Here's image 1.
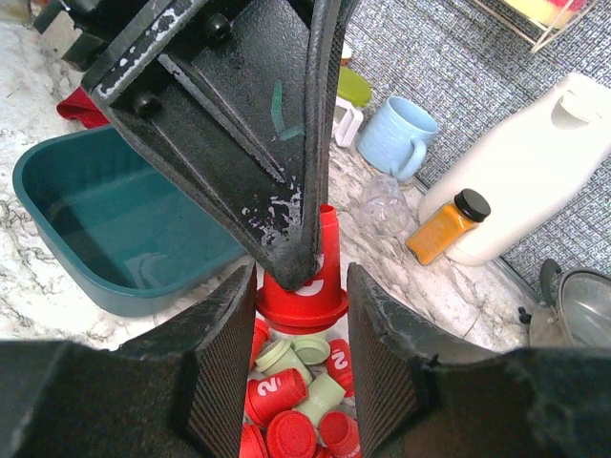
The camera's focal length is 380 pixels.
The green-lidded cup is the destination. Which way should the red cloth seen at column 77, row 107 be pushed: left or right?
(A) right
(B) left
A
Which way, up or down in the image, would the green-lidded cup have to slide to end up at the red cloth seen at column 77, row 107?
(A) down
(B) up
B
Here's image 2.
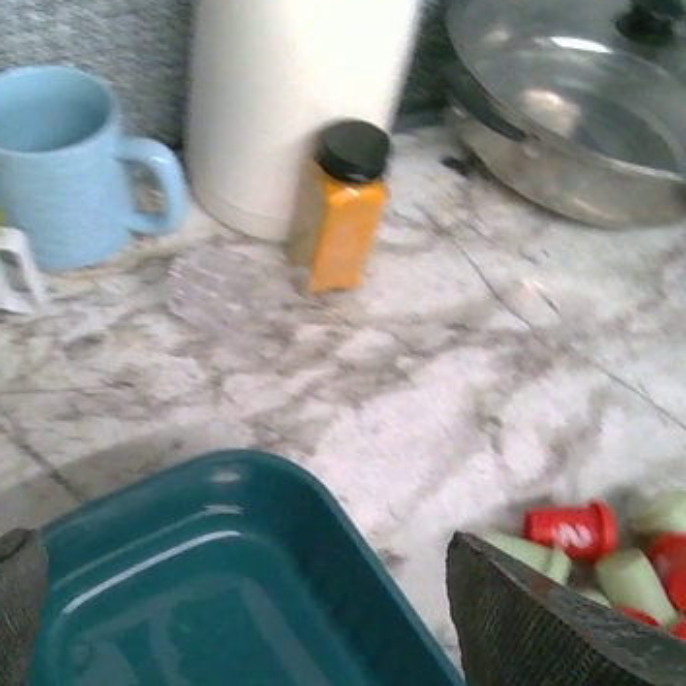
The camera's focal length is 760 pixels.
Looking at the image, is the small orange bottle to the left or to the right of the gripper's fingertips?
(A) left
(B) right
B
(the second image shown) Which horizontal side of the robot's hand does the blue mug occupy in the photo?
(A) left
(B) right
A
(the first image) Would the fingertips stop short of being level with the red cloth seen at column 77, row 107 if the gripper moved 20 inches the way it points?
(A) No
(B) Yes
A
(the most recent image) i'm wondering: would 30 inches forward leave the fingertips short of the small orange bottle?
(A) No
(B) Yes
A
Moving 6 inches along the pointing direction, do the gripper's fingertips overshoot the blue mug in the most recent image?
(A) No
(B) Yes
A
